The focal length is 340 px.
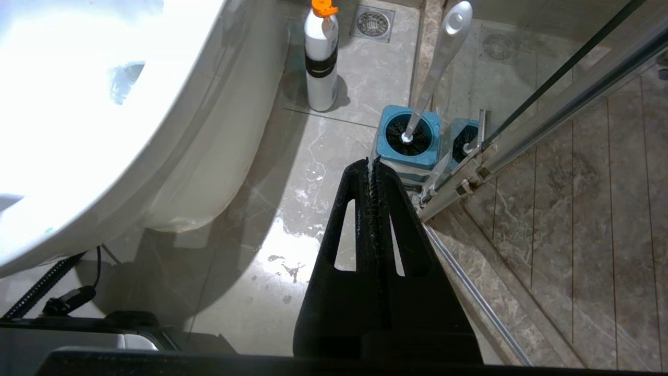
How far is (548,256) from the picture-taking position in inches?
26.43

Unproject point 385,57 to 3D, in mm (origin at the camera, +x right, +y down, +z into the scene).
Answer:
(119, -319, 815)

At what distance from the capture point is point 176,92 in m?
0.311

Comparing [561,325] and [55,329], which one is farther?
[561,325]

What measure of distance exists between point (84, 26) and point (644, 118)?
1135mm

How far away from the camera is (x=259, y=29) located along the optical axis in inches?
24.10

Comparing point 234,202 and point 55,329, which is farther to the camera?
point 234,202

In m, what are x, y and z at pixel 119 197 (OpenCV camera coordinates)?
(-0.196, 0.007, 0.301)

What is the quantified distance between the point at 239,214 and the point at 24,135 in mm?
352

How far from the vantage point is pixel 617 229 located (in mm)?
696

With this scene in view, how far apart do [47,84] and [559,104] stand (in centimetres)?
61.4

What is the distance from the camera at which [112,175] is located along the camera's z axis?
282mm

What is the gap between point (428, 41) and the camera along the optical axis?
0.775 meters

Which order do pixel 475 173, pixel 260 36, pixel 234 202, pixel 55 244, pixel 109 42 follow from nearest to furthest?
pixel 55 244 → pixel 475 173 → pixel 109 42 → pixel 260 36 → pixel 234 202

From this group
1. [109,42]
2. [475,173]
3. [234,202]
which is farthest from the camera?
[234,202]

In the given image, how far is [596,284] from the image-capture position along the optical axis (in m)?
0.660

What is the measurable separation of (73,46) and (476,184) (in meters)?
0.592

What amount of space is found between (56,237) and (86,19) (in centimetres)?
36.7

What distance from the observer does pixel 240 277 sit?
2.143 ft

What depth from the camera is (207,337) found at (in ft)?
2.022

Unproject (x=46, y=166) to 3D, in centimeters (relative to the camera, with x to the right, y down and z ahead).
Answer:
(-37.6, -2.8, 42.8)

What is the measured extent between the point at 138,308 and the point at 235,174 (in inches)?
12.40
